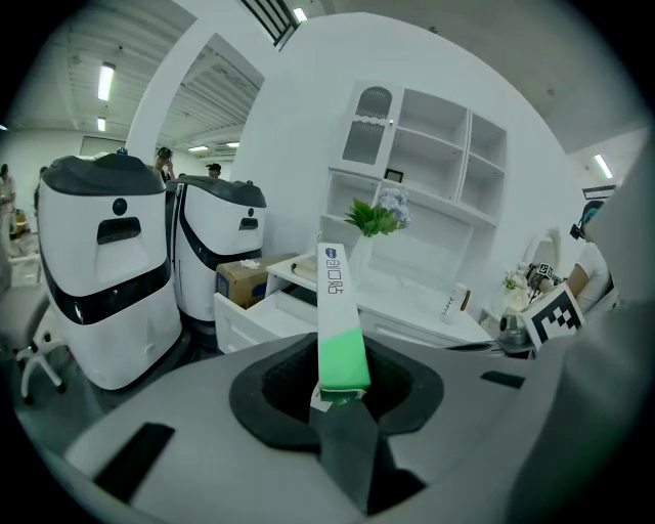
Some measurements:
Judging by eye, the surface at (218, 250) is seventy-three centimetres from the camera.
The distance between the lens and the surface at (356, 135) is seventy centimetres.
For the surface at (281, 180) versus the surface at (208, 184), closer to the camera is the surface at (208, 184).
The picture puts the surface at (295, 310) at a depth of sixty-four centimetres.
